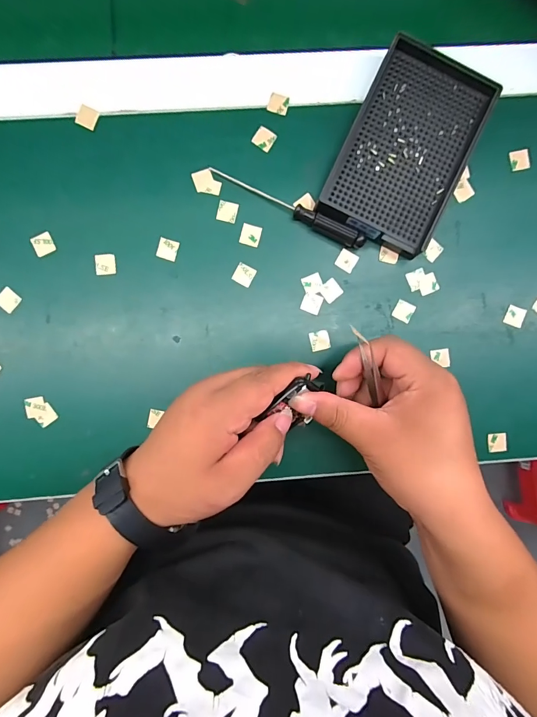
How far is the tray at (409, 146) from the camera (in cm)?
28.0
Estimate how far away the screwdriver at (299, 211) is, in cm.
28.1
